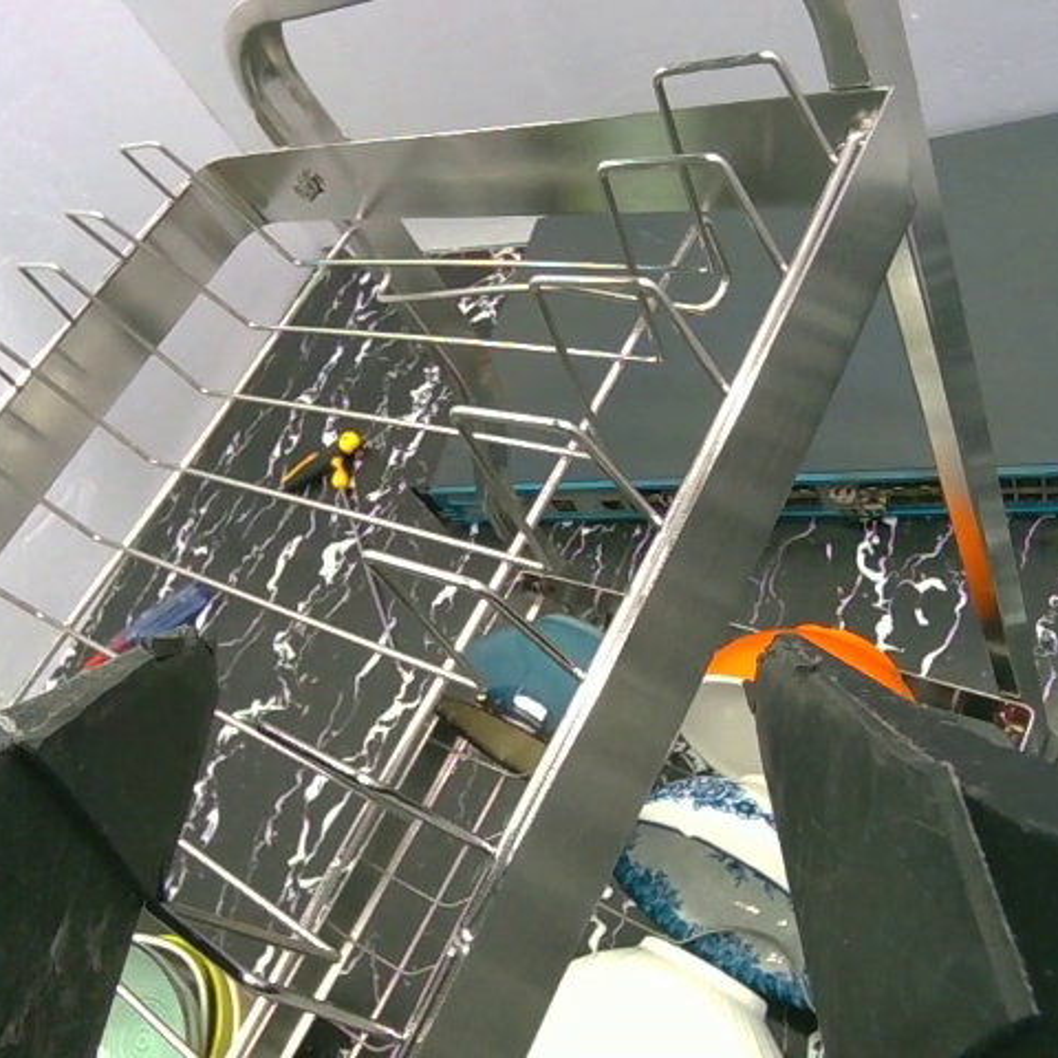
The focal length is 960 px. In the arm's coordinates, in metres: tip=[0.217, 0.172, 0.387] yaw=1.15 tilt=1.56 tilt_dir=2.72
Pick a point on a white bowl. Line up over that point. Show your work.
White bowl: pixel (646, 1001)
Spot straight below the gripper: below the picture
Gap right in the picture ≈ -0.066 m
Gap up in the picture ≈ 0.006 m
Picture right, in the arm's axes = (cos(yaw), sin(yaw)) = (cos(1.15), sin(1.15)) = (0.408, 0.913)
Picture up, in the arm's axes = (-sin(yaw), cos(yaw)) = (-0.913, 0.408)
Move = gap right × picture right + gap up × picture up = -0.066 × (0.408, 0.913) + 0.006 × (-0.913, 0.408) = (-0.032, -0.058) m
Goal = tip + move = (0.217, 0.172) + (-0.032, -0.058) = (0.185, 0.114) m
Distance to move = √((-0.032)² + (-0.058)²) = 0.066 m
Lined up before the move (within 0.02 m)? 0.066 ≥ 0.02, so no
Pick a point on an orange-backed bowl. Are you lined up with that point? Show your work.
Orange-backed bowl: pixel (717, 726)
Spot straight below the gripper: below the picture
Gap right in the picture ≈ -0.036 m
Gap up in the picture ≈ 0.129 m
Picture right, in the arm's axes = (cos(yaw), sin(yaw)) = (cos(1.15), sin(1.15)) = (0.408, 0.913)
Picture up, in the arm's axes = (-sin(yaw), cos(yaw)) = (-0.913, 0.408)
Move = gap right × picture right + gap up × picture up = -0.036 × (0.408, 0.913) + 0.129 × (-0.913, 0.408) = (-0.132, 0.020) m
Goal = tip + move = (0.217, 0.172) + (-0.132, 0.020) = (0.085, 0.192) m
Distance to move = √((-0.132)² + 0.020²) = 0.134 m
Lined up (within 0.02 m)? 0.134 ≥ 0.02, so no
